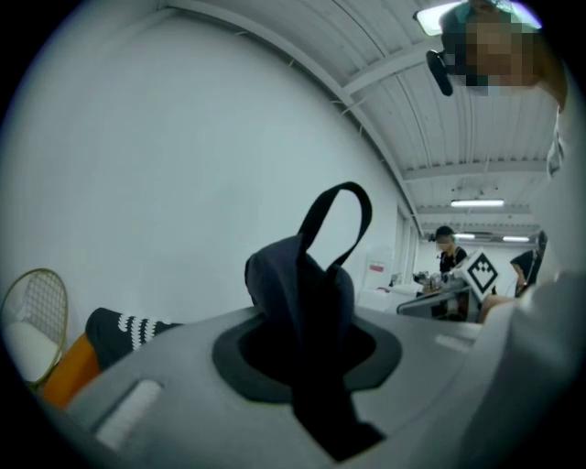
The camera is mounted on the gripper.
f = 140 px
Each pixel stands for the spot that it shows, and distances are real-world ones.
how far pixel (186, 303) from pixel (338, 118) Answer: 2.20m.
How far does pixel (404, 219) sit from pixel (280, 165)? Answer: 4.64m.
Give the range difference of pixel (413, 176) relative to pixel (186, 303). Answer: 1.66m.
